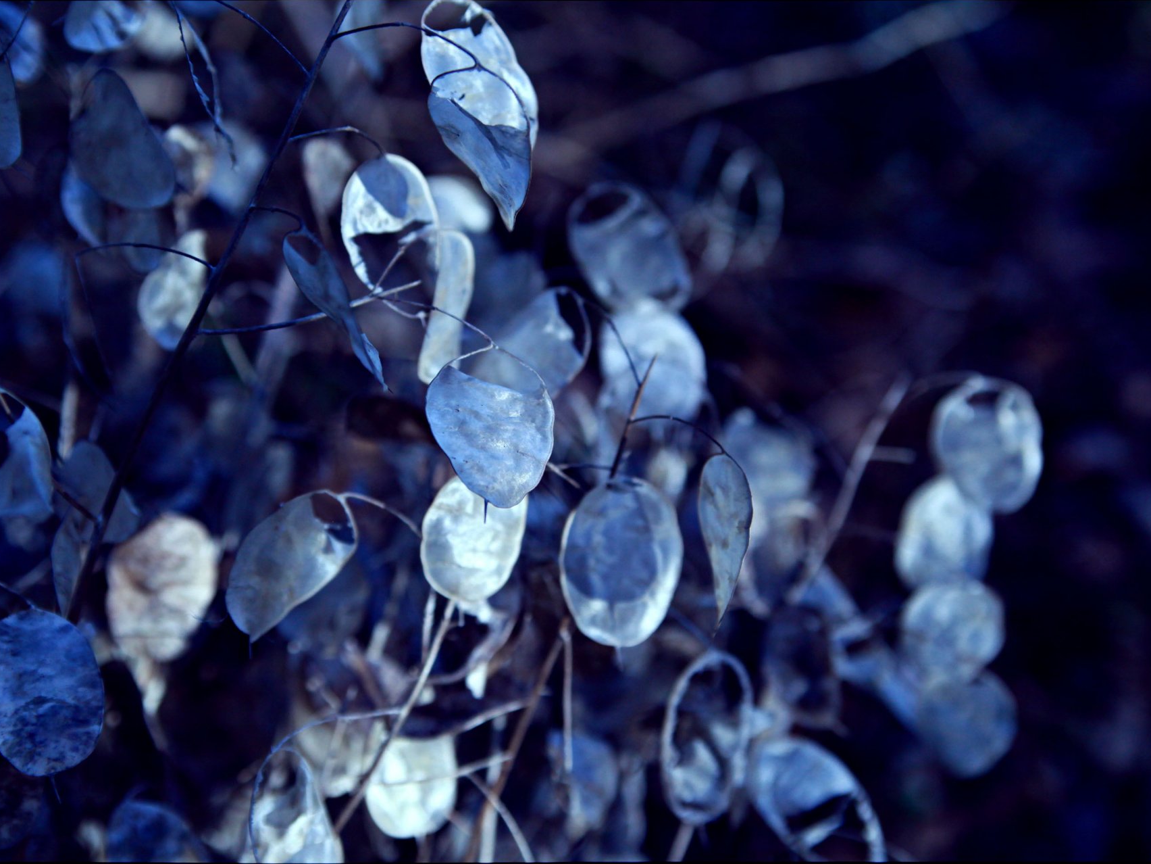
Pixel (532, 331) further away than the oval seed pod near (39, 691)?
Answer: Yes
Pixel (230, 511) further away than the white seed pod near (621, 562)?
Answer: Yes
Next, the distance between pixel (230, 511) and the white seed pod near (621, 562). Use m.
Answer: It comes to 0.134 m.
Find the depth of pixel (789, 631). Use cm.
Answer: Close to 34.5 cm.
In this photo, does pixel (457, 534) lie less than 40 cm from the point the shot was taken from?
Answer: Yes
